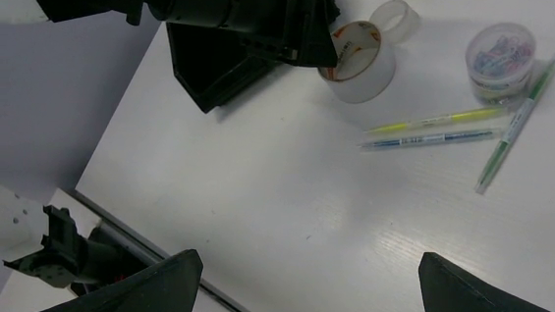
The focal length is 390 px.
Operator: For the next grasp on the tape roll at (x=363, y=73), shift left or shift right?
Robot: right
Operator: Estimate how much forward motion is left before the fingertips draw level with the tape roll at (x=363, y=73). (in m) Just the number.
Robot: 0.310
